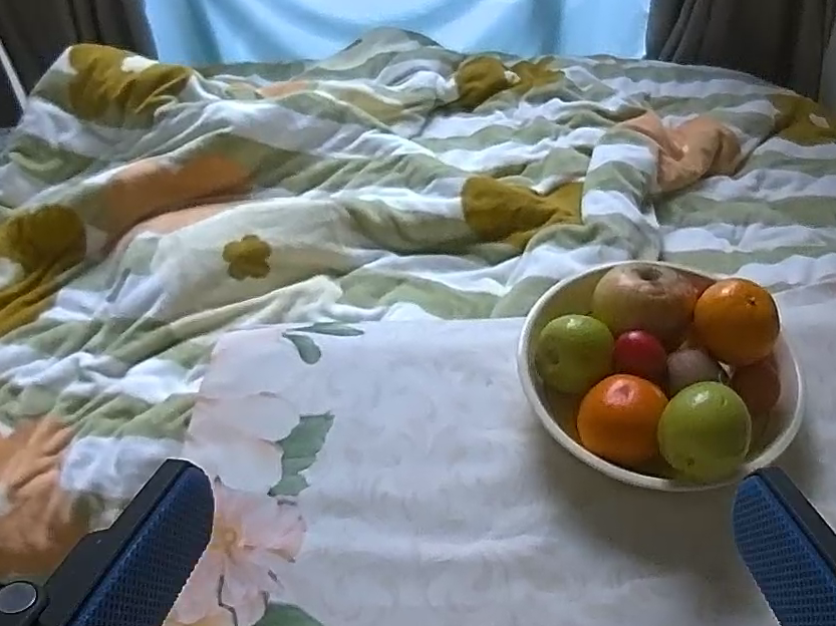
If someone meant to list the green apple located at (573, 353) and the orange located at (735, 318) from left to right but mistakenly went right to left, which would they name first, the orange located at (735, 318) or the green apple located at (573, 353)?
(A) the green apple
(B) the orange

(B) the orange

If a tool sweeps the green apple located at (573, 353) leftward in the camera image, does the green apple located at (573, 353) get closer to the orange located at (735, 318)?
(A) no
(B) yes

(A) no

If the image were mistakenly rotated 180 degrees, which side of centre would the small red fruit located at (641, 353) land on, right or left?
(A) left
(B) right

(A) left

